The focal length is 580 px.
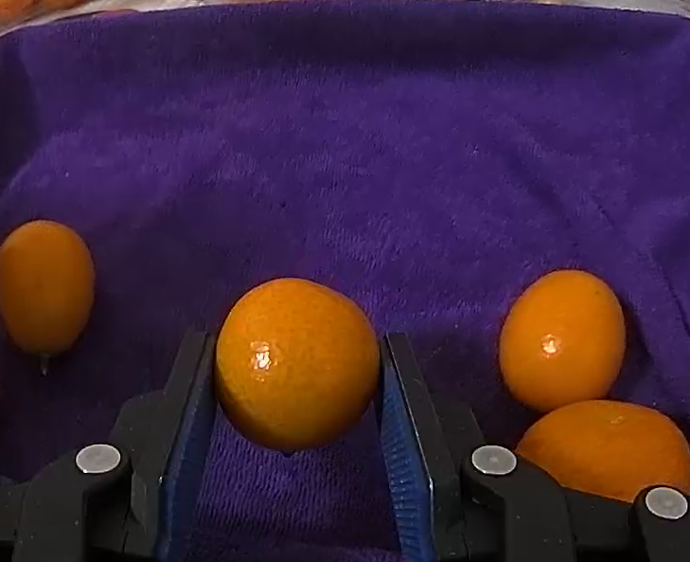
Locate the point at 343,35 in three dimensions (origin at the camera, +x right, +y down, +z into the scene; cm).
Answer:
(0.0, -9.9, 22.3)

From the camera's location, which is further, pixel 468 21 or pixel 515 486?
pixel 468 21

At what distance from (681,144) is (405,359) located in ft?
0.51

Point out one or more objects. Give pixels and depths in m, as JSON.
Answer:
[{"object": "purple towel", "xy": [380, 144], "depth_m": 0.208}, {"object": "orange", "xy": [297, 364], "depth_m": 0.103}]

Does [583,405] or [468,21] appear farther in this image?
[468,21]

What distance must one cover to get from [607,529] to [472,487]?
0.070 ft

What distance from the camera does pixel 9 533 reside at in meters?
0.06

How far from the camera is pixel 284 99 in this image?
0.752 ft

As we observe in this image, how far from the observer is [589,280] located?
0.13 m

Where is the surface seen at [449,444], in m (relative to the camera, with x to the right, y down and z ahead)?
(0.016, 0.025, 0.087)

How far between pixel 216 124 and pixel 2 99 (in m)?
0.10

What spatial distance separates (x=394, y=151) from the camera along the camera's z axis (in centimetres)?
20.5

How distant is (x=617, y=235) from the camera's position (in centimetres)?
16.6

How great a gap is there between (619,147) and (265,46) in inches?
5.86

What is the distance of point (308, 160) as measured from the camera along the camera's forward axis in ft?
0.67

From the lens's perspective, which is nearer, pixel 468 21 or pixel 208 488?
pixel 208 488

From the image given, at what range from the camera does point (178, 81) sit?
0.774ft

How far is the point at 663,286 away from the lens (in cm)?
15.1
